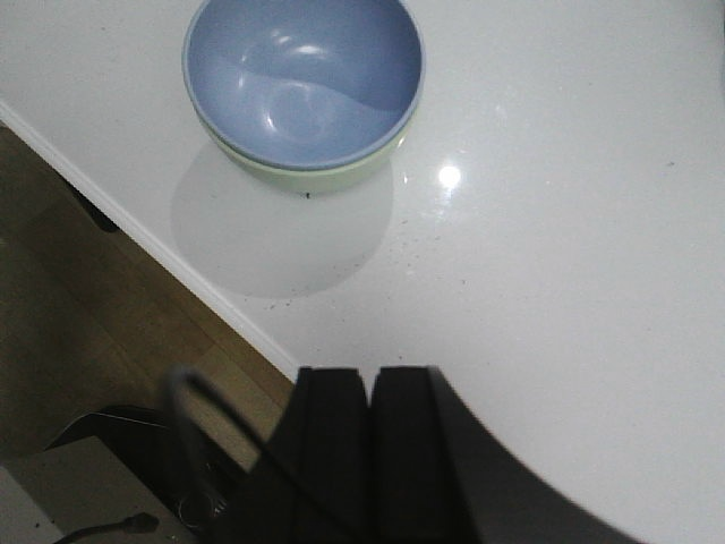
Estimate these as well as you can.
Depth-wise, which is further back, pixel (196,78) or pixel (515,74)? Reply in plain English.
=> Pixel (515,74) is farther.
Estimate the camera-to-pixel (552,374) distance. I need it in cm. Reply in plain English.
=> It's 31.7cm away.
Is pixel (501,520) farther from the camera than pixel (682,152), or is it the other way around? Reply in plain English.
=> It would be pixel (682,152).
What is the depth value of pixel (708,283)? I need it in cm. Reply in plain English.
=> I'd estimate 34.0cm.
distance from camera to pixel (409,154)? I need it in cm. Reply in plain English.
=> Approximately 37.3cm.
